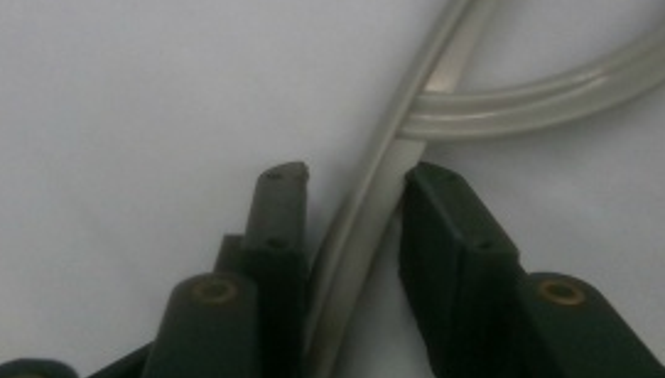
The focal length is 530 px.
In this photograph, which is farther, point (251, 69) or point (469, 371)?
point (251, 69)

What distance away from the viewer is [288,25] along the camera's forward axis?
4.48 inches

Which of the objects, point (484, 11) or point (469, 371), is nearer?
point (469, 371)

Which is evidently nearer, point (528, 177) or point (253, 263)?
point (253, 263)

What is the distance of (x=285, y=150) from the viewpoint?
0.367 feet

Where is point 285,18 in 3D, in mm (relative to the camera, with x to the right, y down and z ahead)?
(-10, -37, 114)

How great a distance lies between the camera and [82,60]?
0.381ft

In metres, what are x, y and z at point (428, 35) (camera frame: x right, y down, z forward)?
(0.020, -0.032, 0.110)

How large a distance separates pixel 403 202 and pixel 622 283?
1.89 inches

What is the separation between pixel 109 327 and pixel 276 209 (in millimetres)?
57

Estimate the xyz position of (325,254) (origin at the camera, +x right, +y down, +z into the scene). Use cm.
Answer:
(-0.1, 1.1, 9.3)

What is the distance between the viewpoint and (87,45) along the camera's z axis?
4.58 inches

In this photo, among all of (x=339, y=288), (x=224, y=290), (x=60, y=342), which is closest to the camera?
(x=224, y=290)

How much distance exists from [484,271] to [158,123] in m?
0.076

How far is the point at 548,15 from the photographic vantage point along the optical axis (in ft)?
0.360

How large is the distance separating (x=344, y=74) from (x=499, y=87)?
0.031 metres

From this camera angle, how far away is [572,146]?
108mm

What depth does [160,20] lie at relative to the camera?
11.6 cm

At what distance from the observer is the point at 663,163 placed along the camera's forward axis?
107 mm

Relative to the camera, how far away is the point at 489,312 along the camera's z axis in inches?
2.87

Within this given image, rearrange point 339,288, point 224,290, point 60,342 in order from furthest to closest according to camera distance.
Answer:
point 60,342 > point 339,288 > point 224,290

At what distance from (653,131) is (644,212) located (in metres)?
0.016
